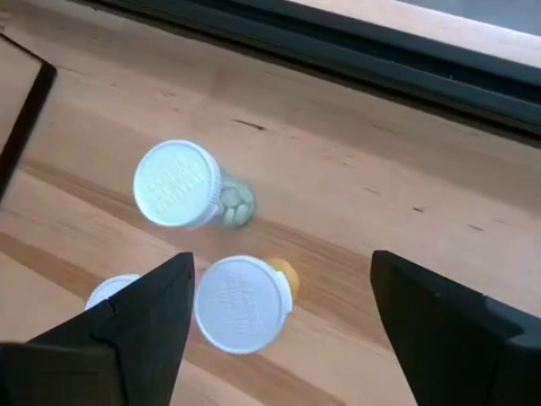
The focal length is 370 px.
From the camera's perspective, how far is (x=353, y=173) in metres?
0.157

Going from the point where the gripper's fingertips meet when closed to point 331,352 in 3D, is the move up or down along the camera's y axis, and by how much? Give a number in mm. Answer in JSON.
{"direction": "down", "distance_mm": 43}

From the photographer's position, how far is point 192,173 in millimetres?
105

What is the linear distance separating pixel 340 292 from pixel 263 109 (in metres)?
0.087

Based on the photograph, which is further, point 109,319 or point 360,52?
point 360,52

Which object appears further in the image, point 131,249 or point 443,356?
point 131,249

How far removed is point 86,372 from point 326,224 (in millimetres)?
120

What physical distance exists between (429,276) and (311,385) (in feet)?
0.291

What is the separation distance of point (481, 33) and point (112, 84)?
0.171 m

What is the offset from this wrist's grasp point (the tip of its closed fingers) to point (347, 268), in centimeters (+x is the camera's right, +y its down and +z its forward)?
(2.6, 0.9, 4.4)

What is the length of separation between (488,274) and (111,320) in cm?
13.9

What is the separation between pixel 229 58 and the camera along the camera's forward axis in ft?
0.566

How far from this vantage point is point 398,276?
0.295ft

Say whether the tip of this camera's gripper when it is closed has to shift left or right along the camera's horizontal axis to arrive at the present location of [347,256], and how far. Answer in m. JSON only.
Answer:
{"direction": "right", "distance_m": 0.026}

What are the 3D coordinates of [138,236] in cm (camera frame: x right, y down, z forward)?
(-6.3, 1.6, 17.1)

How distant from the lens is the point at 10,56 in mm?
196

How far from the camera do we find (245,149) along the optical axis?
6.56 inches

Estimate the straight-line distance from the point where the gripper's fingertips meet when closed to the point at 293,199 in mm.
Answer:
55

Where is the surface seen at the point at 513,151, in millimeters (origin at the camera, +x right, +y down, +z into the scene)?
(96, -20, 148)

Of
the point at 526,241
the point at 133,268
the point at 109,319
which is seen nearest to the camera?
the point at 109,319

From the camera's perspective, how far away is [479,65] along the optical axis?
13.4cm

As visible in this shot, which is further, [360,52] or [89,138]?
[89,138]

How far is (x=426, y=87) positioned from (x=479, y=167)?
0.040 metres

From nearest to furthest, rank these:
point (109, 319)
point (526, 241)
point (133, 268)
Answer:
1. point (109, 319)
2. point (526, 241)
3. point (133, 268)

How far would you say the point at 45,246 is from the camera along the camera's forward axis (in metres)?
0.179

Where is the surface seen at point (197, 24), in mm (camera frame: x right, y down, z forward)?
(-33, -81, 163)

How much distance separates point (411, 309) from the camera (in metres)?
0.085
